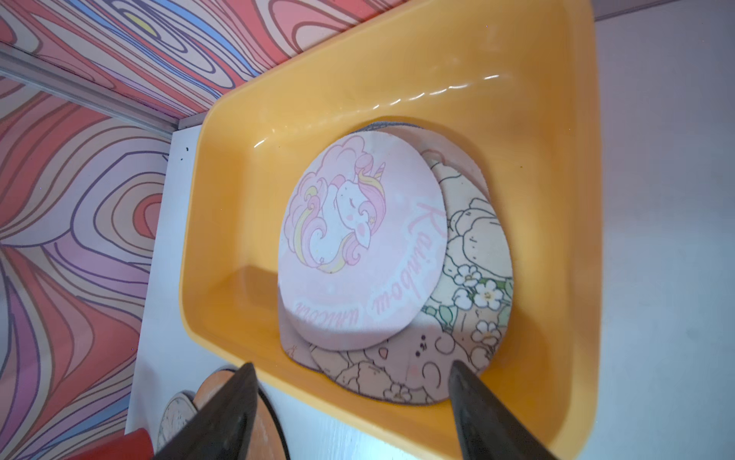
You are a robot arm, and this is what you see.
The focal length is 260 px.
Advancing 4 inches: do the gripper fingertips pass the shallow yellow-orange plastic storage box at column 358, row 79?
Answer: no
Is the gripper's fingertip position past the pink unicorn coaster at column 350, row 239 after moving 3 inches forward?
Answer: no
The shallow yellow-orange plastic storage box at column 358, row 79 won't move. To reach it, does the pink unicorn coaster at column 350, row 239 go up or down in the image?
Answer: up
